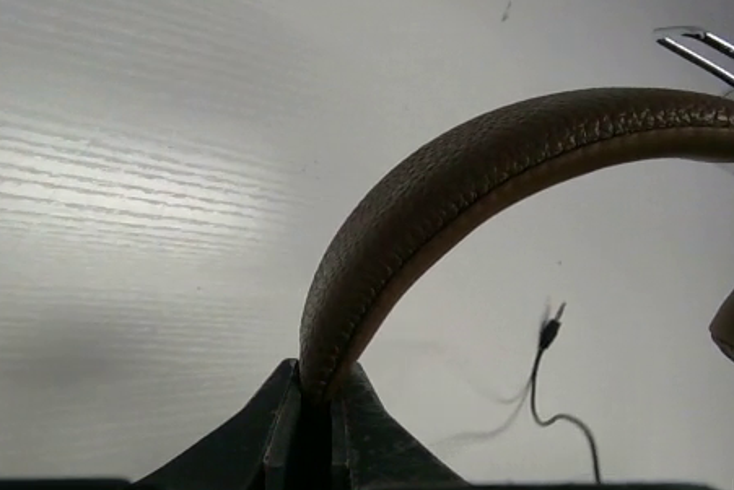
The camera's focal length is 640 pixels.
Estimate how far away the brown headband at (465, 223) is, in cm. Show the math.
Real size ≈ 8.3 cm
Edges: (305, 310), (707, 95)
Apparent size = √((707 - 305)² + (310 - 95)²) = 456 px
Distance from the camera = focal length · real size / apparent size = 640 · 8.3 / 456 = 11.6 cm
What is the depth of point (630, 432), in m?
0.499
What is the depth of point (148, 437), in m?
0.250
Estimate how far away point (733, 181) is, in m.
0.657
